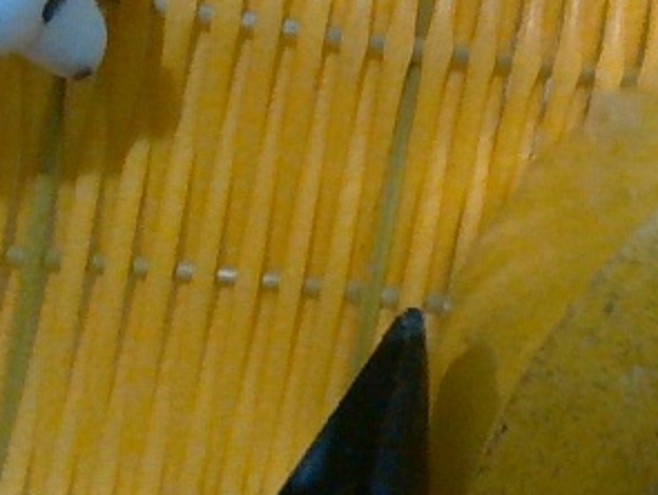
1. How far is the spot at [36, 335] from where the picture was taken?
Options: 0.125m | 0.186m | 0.276m | 0.085m
0.125m
2. How far from the camera would you say the spot at [27, 290] is?
Options: 0.124m | 0.194m
0.124m
3. Is the spot at [175, 121] nearer to the camera than the spot at [45, 47], or the other way round?
Options: the spot at [175, 121] | the spot at [45, 47]
the spot at [45, 47]
4. Can you measure the spot at [36, 335] to the spot at [175, 121]?
Options: 0.129m | 0.018m | 0.034m | 0.066m
0.034m
5. Work out how far the spot at [297, 250] is from the camera's viewpoint.
Options: 0.224m | 0.121m
0.121m
6. Camera distance of the spot at [371, 183]?
Options: 0.119m | 0.058m
0.119m
